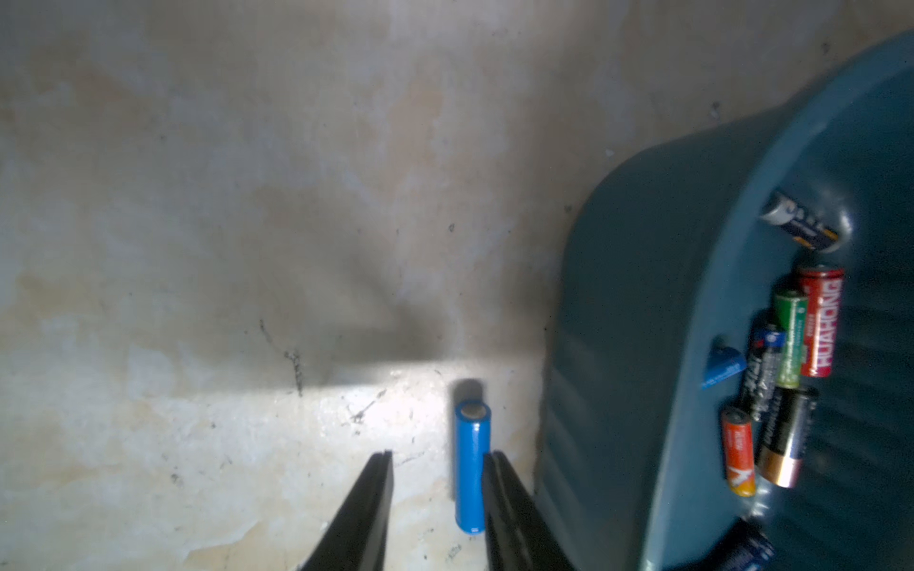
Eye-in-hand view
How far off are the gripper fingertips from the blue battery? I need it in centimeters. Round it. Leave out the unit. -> 3
